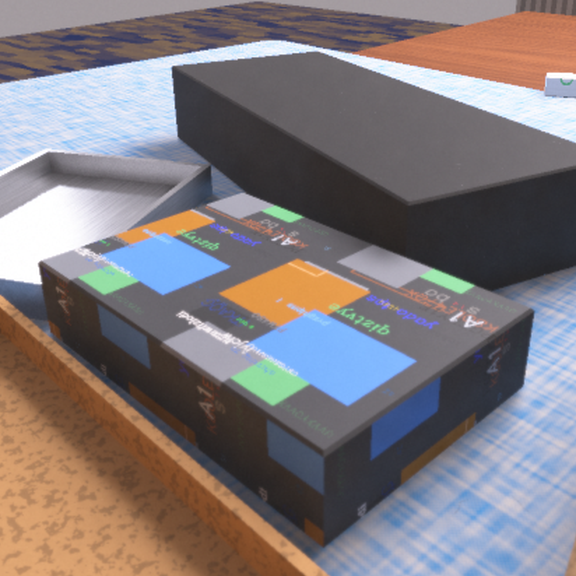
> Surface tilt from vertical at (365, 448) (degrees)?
Roughly 0°.
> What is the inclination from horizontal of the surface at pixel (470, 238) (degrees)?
Roughly 90°.
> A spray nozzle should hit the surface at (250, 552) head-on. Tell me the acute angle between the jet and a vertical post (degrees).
Roughly 89°.
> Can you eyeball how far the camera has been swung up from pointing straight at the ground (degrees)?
Roughly 61°.
